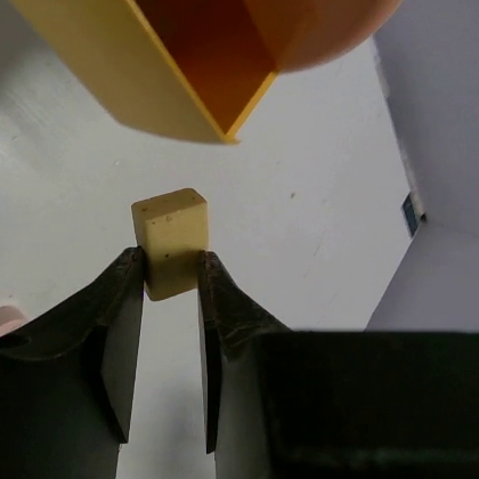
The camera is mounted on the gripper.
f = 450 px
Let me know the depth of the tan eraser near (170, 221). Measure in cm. 13.5 centimeters
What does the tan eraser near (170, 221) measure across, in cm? 2.0 centimeters
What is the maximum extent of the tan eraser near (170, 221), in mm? 34 millimeters
